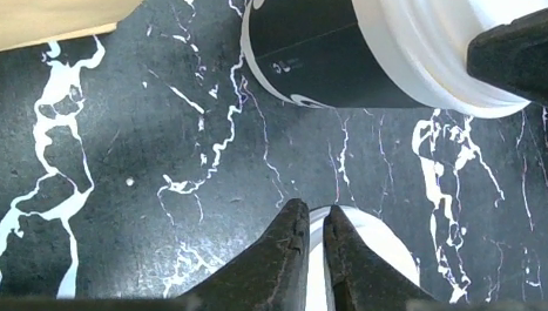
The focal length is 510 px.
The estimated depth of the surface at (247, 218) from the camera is 23.1cm.
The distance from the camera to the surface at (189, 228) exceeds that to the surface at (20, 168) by 2.9cm.
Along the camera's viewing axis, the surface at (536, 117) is 34.0cm out.
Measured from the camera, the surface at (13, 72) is 18.8cm away.
